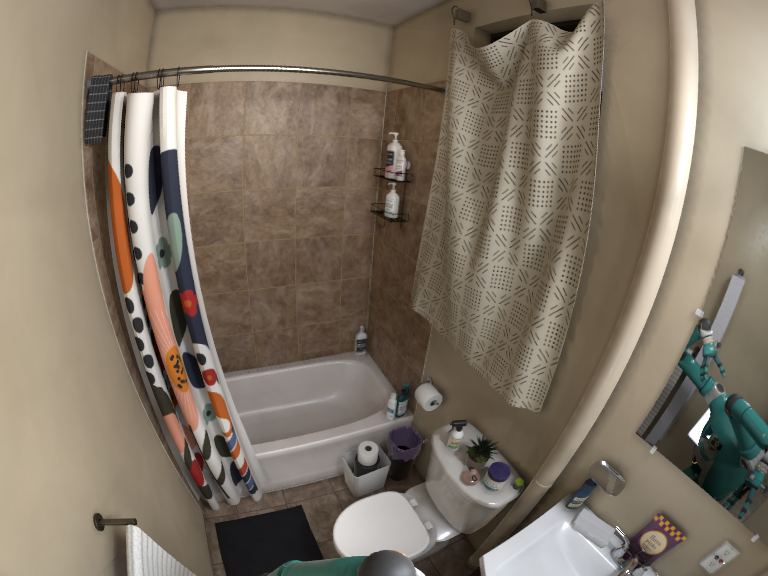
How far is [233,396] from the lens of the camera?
2048 mm

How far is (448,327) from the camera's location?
1417 millimetres

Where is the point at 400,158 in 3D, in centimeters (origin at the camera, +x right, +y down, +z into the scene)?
(8.3, -65.4, 157.7)

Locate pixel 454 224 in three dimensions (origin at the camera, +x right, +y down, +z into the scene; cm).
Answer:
(26.7, -24.0, 121.3)

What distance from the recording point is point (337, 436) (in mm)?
1700

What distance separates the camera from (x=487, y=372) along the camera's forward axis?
3.985 feet

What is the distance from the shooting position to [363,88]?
1682 mm

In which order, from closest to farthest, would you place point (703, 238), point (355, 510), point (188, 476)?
1. point (703, 238)
2. point (355, 510)
3. point (188, 476)

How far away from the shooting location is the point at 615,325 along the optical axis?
762 mm

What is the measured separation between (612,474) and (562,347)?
0.455 m

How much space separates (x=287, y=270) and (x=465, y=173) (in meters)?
1.245

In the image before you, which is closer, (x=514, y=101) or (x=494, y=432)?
(x=514, y=101)

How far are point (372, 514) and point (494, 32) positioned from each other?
2.150 metres

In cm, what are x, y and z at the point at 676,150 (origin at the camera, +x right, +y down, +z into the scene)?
(64.2, -30.2, 47.5)

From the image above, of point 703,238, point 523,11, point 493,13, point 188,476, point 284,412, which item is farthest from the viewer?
point 284,412

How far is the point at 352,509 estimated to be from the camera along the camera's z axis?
1244 millimetres

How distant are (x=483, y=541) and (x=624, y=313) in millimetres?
1448

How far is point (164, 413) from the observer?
1.039 metres

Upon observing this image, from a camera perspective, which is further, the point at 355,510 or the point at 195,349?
the point at 355,510

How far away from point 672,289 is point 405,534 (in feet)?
4.399

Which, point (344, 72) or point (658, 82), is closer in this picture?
point (658, 82)

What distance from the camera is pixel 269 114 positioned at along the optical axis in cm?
153.1

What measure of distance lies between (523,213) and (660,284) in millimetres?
485
